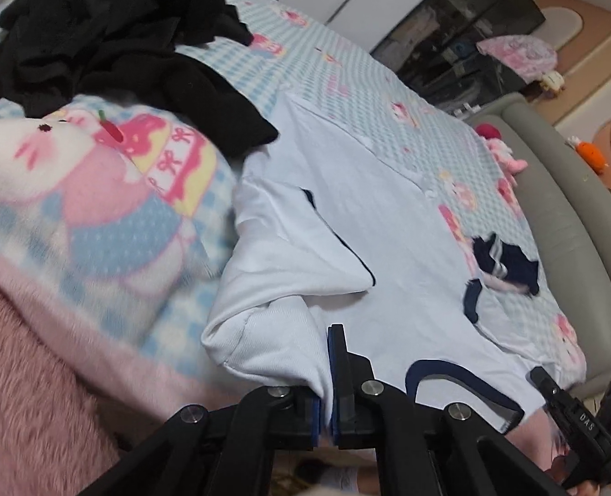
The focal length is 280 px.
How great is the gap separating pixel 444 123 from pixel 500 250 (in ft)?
2.508

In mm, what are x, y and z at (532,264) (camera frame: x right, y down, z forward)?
(561, 35, 524)

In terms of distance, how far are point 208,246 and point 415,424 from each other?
17.7 cm

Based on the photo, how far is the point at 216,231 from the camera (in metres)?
0.207

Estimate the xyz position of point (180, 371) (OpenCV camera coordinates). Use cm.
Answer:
(-7.2, 6.9, 13.6)

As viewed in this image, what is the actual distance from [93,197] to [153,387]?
11.4cm

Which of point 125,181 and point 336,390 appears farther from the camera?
point 125,181

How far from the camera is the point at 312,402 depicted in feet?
0.242

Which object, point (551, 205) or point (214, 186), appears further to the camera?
point (551, 205)

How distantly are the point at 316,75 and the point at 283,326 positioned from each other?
0.688 metres

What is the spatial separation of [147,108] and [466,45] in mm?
2355

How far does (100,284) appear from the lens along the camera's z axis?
11.6 centimetres

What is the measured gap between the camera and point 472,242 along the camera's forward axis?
0.553m

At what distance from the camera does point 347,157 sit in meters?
0.355

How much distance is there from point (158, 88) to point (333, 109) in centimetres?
38.3

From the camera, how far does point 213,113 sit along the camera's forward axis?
0.785 feet

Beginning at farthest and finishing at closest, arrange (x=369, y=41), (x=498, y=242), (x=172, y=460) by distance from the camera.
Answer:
(x=369, y=41) > (x=498, y=242) > (x=172, y=460)

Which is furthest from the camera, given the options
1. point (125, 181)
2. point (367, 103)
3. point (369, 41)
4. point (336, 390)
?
point (369, 41)

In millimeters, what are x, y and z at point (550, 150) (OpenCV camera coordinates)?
(1149, -488, 887)

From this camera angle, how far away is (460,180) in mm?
756

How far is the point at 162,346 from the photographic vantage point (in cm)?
13.7

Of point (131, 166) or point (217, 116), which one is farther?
point (217, 116)

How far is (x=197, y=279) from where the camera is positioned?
17.1 centimetres
